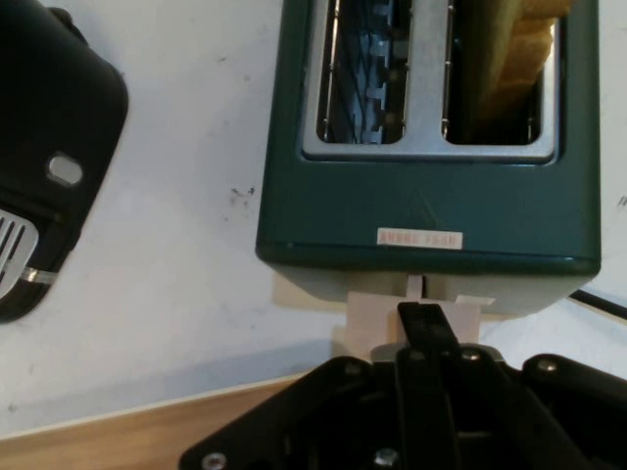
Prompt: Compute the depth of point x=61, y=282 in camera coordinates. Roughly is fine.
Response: 16 in

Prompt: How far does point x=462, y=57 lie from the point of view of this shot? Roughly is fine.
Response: 11 in

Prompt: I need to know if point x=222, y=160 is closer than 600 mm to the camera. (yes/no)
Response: Yes

